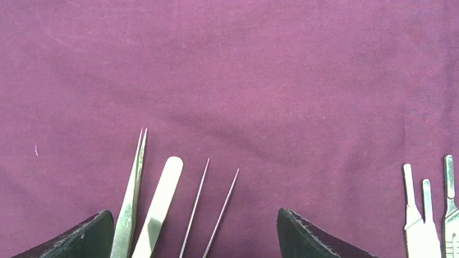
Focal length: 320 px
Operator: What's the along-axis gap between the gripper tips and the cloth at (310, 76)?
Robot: 71 mm in the pointing direction.
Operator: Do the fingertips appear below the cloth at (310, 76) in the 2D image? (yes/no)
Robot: Yes.
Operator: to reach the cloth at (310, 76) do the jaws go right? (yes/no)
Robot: yes
